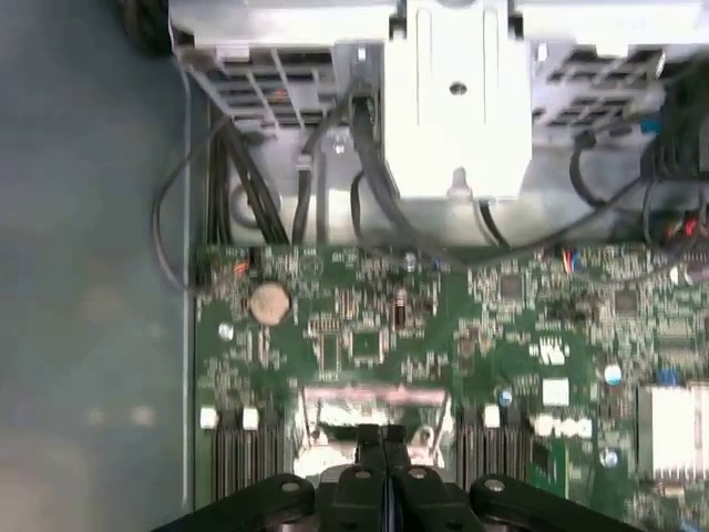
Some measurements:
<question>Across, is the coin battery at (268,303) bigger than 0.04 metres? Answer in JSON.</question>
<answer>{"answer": false}</answer>
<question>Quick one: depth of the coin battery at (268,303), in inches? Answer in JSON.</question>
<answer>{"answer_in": 8.7}</answer>
